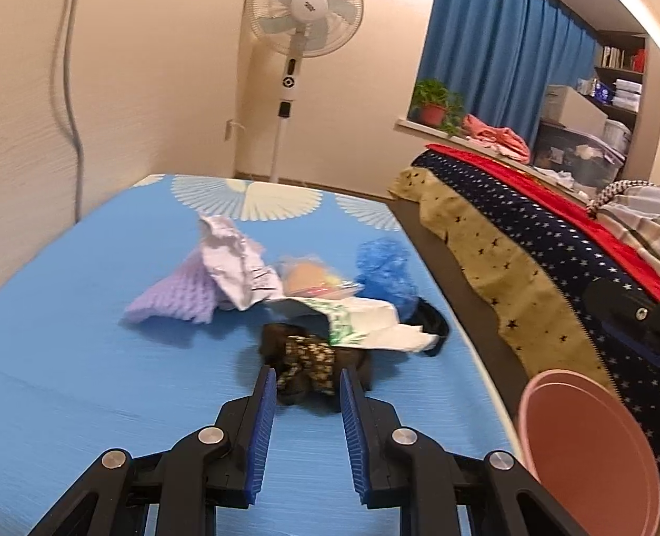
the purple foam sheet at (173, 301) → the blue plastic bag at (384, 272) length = 17.9 centimetres.
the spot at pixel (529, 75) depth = 182.5 centimetres.
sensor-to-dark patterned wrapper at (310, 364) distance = 19.2 centimetres.
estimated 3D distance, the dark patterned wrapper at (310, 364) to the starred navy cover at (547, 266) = 46.7 centimetres.
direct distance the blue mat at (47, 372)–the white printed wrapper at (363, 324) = 23.3 centimetres.
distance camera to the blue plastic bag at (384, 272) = 28.8 centimetres.
